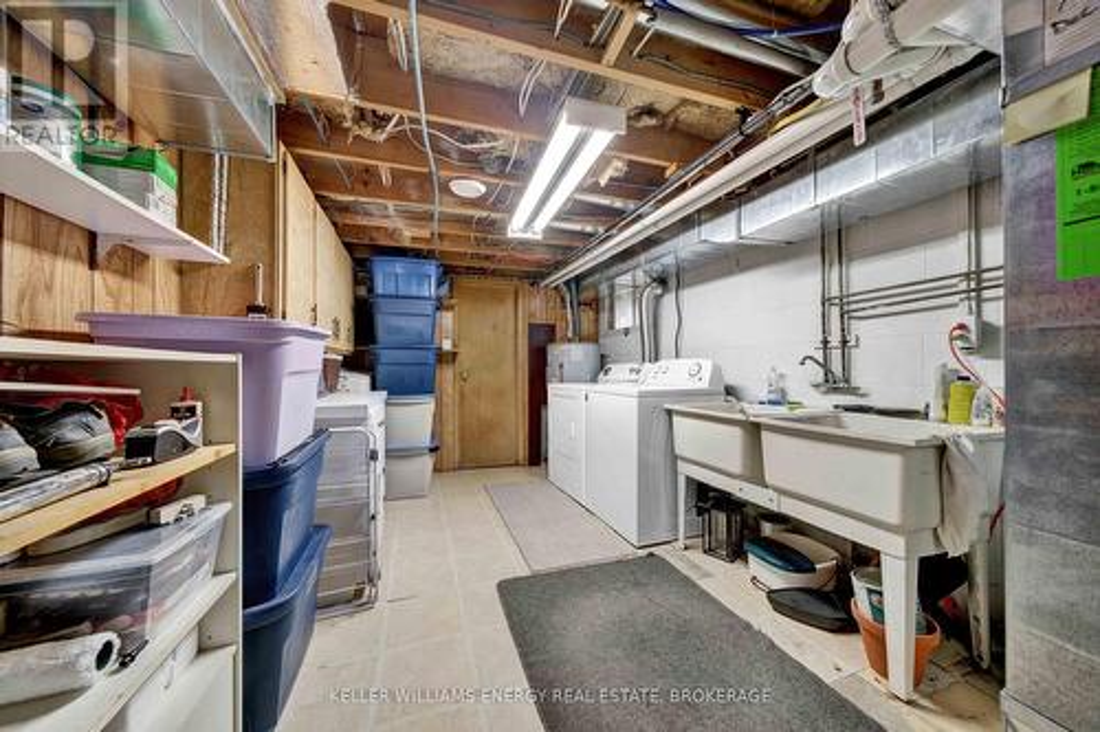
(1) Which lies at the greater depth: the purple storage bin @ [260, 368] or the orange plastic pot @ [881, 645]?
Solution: the orange plastic pot
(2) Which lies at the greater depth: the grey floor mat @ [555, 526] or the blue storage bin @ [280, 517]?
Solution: the grey floor mat
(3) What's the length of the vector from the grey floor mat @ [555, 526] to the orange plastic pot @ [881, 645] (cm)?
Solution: 139.7 centimetres
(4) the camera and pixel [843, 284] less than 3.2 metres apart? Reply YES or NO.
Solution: YES
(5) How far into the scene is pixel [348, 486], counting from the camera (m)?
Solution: 1.780 metres
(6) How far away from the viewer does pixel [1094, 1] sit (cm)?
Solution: 79.1 centimetres
